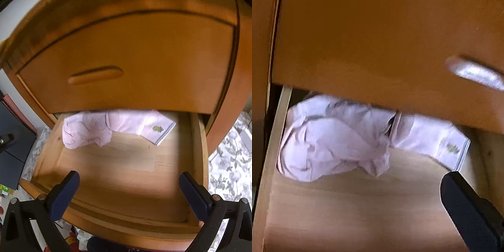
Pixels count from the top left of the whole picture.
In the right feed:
Q1. So how far away from us is the small yellow emblem seen at 452,149 in this picture? Reply in plain English.
A1. About 37.2 cm.

Q2. Now find how far the small yellow emblem seen at 452,149 is from the crumpled pale pink garment seen at 330,149. Reply in plain English.
A2. Roughly 20.5 cm.

Q3. Is the spot at 340,241 more distant from the camera than 53 cm? (Y/N)
A3. N

Q4. What depth would a depth sensor at the camera report for the crumpled pale pink garment seen at 330,149? Reply in plain English.
A4. Around 27.1 cm.

